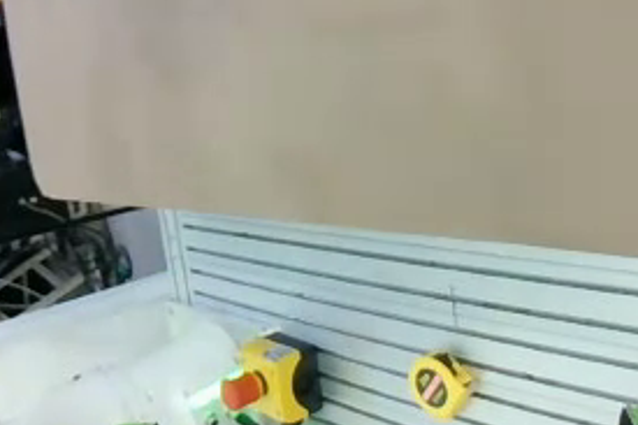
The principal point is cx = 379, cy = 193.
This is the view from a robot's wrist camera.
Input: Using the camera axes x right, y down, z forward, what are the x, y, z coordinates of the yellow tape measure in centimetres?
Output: (5.6, 17.7, 75.9)
